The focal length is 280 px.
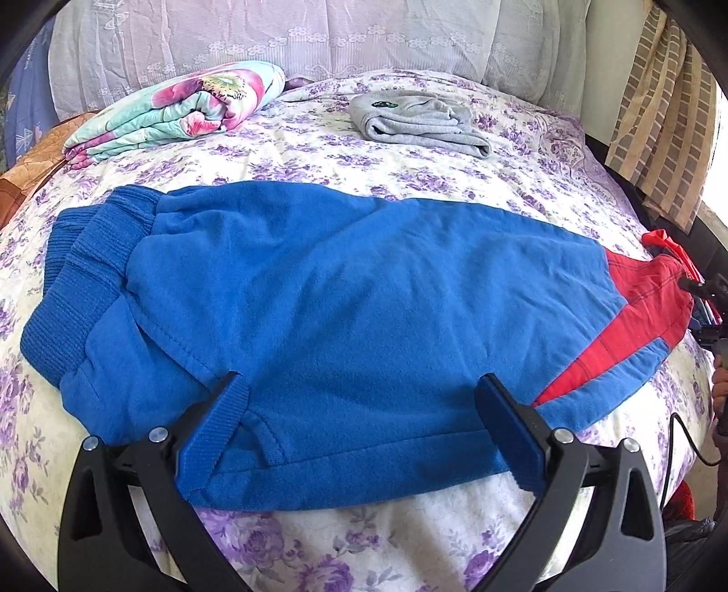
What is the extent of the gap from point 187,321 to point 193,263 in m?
0.026

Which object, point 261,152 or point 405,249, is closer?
point 405,249

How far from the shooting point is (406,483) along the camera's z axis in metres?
0.080

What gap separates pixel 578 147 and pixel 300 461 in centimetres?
98.0

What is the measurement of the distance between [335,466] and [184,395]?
0.062 m

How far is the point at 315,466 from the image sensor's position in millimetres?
80

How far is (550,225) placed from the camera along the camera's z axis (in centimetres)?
21.4

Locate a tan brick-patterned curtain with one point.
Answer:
(660, 136)

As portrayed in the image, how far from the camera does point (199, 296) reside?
0.343 ft

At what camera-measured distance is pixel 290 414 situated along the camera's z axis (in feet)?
0.306

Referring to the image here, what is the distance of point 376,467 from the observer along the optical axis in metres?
0.083

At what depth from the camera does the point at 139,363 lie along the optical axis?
0.083 meters

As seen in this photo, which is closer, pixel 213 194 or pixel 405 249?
pixel 213 194

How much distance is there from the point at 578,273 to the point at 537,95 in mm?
914

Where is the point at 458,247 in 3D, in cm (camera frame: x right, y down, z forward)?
(6.3, -3.4, 17.0)

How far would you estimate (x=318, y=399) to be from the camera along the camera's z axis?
0.099 meters

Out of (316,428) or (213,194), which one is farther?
(213,194)

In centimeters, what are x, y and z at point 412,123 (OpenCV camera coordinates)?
(8.5, -29.0, 38.9)
